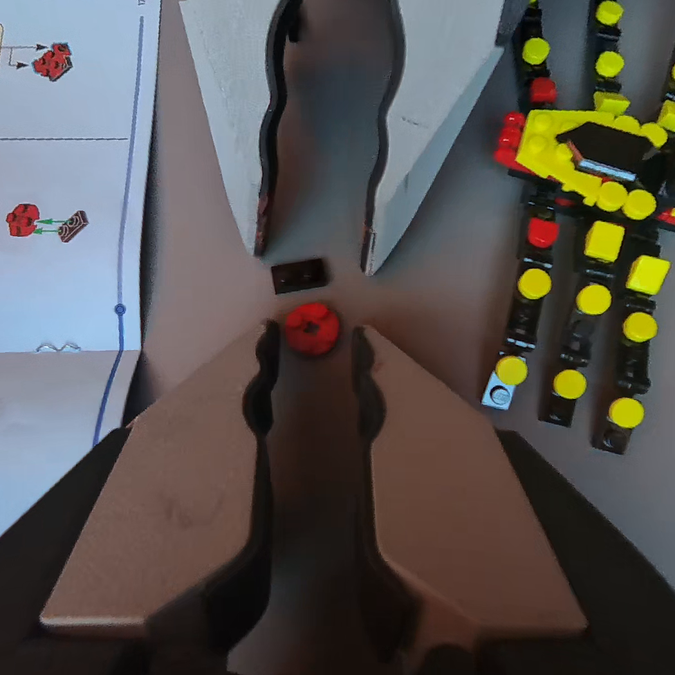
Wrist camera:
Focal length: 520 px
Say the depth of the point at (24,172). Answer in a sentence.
Its depth is about 16.3 centimetres.

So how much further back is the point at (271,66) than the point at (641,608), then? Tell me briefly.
Looks like 6.5 centimetres.

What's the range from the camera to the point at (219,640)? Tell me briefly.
Roughly 6.8 centimetres.

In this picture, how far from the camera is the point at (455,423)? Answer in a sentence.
Its depth is about 9.6 centimetres.

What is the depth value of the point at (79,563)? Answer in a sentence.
It's 6.7 centimetres away.

